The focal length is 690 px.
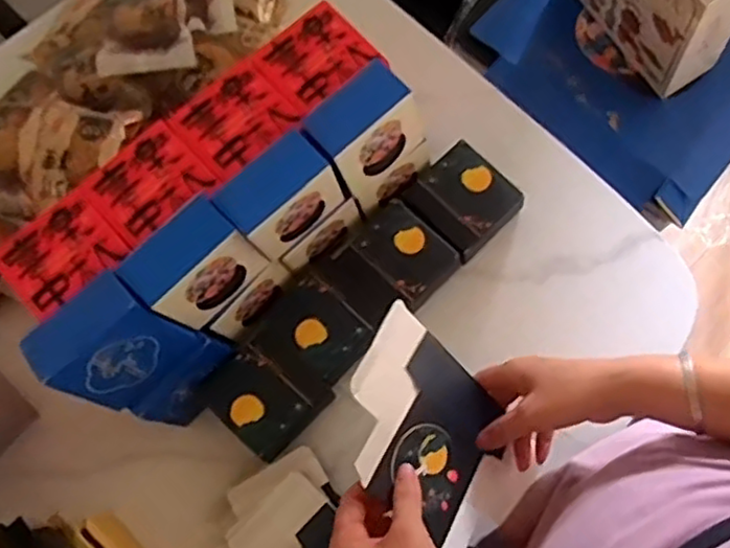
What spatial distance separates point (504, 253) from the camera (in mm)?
686

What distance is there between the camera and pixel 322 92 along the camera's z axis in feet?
1.954

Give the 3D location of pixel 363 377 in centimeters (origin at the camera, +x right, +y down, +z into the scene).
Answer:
(0.3, 7.3, 49.5)

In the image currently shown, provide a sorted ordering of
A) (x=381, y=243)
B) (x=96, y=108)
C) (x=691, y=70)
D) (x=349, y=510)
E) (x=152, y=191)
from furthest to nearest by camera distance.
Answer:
1. (x=691, y=70)
2. (x=96, y=108)
3. (x=381, y=243)
4. (x=152, y=191)
5. (x=349, y=510)

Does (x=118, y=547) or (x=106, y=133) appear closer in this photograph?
(x=118, y=547)

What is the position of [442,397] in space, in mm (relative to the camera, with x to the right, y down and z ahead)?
(63, 96, 530)

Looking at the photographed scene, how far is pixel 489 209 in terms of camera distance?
657 millimetres

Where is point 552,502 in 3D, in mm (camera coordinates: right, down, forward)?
(149, 179, 521)

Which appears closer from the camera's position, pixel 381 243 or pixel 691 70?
pixel 381 243

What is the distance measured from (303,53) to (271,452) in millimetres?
347

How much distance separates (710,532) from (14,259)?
0.539 meters

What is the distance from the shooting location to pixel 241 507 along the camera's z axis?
640 mm

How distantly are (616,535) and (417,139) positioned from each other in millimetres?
372

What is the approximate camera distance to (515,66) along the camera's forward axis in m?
1.001

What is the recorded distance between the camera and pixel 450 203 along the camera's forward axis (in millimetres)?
662

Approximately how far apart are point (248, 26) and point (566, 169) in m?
0.368

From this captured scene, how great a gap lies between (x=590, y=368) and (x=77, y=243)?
0.408 m

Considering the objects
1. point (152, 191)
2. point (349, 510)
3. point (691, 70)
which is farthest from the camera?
point (691, 70)

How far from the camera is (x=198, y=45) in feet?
2.384

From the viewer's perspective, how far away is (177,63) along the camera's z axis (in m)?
0.719

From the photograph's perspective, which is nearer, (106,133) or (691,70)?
(106,133)

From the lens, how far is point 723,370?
436mm

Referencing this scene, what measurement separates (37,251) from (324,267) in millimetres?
231
